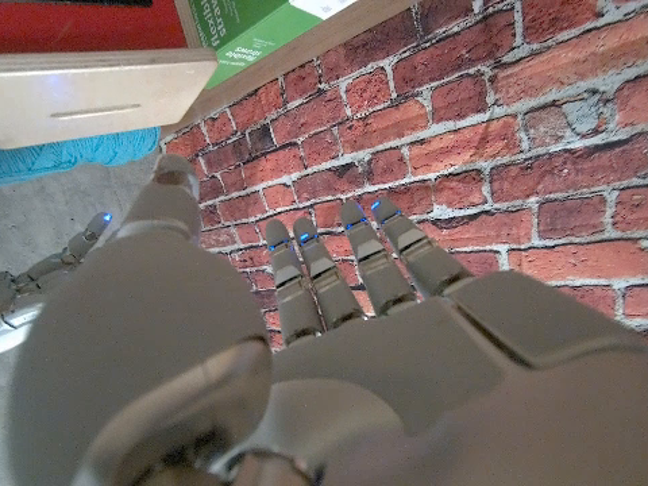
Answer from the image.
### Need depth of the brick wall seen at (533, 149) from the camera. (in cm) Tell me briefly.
Its depth is about 50.0cm.

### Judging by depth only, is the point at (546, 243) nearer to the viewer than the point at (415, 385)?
No.

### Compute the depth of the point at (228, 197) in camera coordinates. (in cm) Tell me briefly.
The camera is 81.3cm from the point at (228, 197).

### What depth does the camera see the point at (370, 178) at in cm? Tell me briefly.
It's about 63.5cm away.

